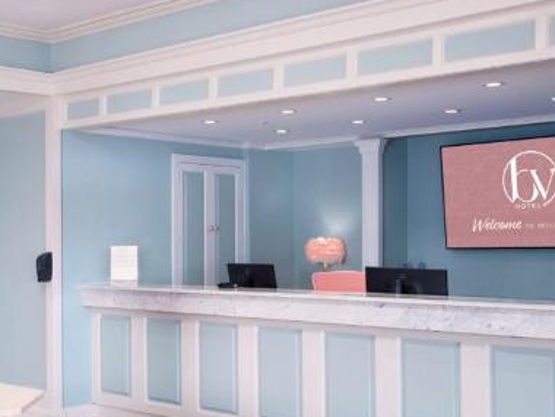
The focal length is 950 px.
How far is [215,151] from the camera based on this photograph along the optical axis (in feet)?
28.2

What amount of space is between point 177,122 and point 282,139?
79.8 inches

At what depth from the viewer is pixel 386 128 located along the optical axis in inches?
339

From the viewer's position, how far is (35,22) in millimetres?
6707

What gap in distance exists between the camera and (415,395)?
5294 mm

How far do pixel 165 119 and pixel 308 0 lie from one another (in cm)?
158

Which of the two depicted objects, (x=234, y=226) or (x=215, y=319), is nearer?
(x=215, y=319)

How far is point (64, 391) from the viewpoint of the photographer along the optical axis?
6.91 meters

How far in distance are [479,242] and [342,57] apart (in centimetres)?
361

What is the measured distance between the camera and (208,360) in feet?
20.7

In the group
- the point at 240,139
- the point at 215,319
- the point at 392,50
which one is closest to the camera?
the point at 392,50

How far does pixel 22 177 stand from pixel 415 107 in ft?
9.91

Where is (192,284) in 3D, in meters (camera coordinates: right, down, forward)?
(-0.76, 0.67, 8.35)

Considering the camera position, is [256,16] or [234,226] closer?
[256,16]

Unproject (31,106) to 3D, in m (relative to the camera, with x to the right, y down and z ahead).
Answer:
(-1.89, -0.79, 7.18)

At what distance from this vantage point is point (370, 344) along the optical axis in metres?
5.49

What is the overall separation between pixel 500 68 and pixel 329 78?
39.2 inches

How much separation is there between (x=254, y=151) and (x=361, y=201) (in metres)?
1.13

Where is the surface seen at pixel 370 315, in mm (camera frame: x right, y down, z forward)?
(505, 598, 5402)

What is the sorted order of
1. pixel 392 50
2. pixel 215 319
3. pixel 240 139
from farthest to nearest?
1. pixel 240 139
2. pixel 215 319
3. pixel 392 50

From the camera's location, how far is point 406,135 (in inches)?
355

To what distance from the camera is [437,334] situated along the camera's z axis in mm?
5202
